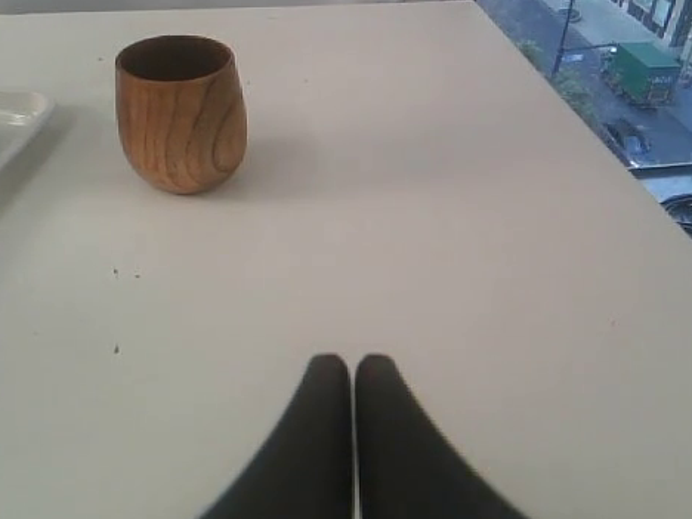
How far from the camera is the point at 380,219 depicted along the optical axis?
42.8cm

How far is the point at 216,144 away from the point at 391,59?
0.249 m

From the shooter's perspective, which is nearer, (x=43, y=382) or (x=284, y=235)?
(x=43, y=382)

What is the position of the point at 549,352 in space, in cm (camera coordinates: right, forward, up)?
(9.6, 35.0, -4.4)

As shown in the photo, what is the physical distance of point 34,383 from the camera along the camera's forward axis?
319mm

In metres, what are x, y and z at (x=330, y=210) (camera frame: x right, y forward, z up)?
(-0.009, 0.433, 0.029)

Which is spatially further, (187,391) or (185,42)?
(185,42)

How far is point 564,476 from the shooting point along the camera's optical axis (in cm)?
29.6

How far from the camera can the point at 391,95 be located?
1.839 feet

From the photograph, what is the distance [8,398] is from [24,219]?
13.4 centimetres

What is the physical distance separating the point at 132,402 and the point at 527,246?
9.04 inches

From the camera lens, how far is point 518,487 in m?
0.290

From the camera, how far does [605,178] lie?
0.479m

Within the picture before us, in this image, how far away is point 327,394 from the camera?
103 millimetres

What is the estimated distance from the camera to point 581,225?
43.5 cm

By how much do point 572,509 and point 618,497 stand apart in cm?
2.0

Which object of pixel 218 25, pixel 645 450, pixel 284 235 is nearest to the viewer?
pixel 645 450

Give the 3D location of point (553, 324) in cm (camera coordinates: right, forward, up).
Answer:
(10.3, 36.6, -3.2)

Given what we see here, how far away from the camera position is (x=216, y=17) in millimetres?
673

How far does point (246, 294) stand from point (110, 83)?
0.890 feet

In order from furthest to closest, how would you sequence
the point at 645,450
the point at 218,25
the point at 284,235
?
the point at 218,25, the point at 284,235, the point at 645,450

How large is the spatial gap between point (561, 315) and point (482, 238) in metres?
0.070
